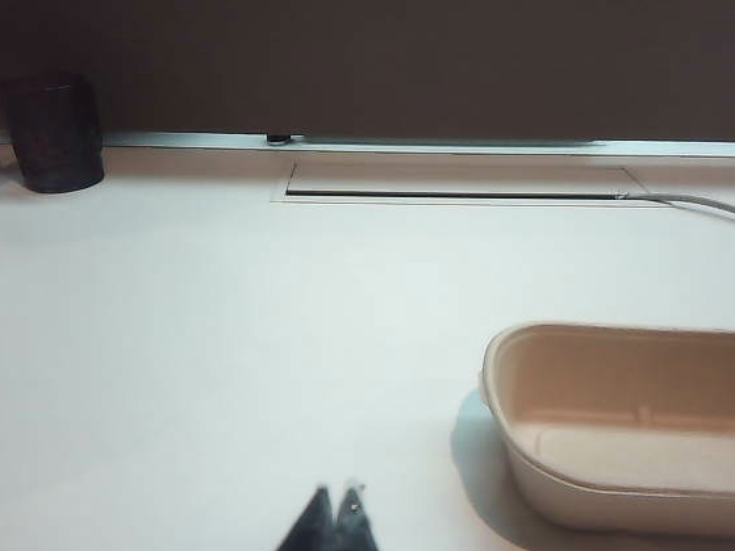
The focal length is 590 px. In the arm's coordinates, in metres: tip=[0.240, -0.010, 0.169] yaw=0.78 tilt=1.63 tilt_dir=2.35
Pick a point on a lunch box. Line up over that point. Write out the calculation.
Lunch box: at (648, 424)
Spot straight below the gripper: below the picture
Gap right in the picture: about 0.152 m
Gap up in the picture: about 0.192 m
Picture right, in the arm's axes = (cos(yaw), sin(yaw)) = (cos(0.78), sin(0.78)) = (0.711, 0.703)
Picture up, in the arm's axes = (-sin(yaw), cos(yaw)) = (-0.703, 0.711)
Move = gap right * picture right + gap up * picture up = 0.152 * (0.711, 0.703) + 0.192 * (-0.703, 0.711) = (-0.027, 0.243) m
Goal = tip + move = (0.240, -0.010) + (-0.027, 0.243) = (0.213, 0.233) m
Distance to move = sqrt((-0.027)^2 + 0.243^2) = 0.244 m
Already lined up (within 0.02 m)? 0.244 >= 0.02, so no
